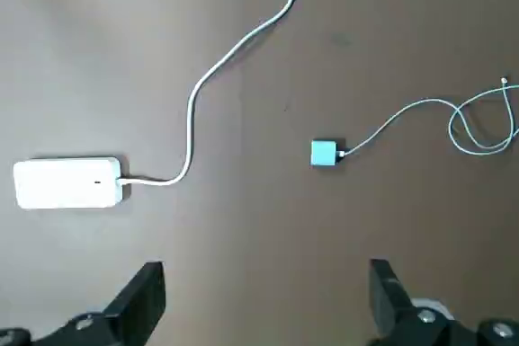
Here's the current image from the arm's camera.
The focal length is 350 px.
How far is the phone charger located at (63, 182) from where the picture was taken (inches)? Use a full sentence. Answer: The distance between the lens and the phone charger located at (63, 182) is 24.5 inches.
Next: overall length of the phone charger located at (63, 182). Measure in inches. Use a full sentence. Answer: The overall length of the phone charger located at (63, 182) works out to 7.4 inches.
How wide is the phone charger located at (63, 182), so I know how far to open the claw (inches)? Use a full sentence. Answer: The real-world width of the phone charger located at (63, 182) is close to 3.6 inches.
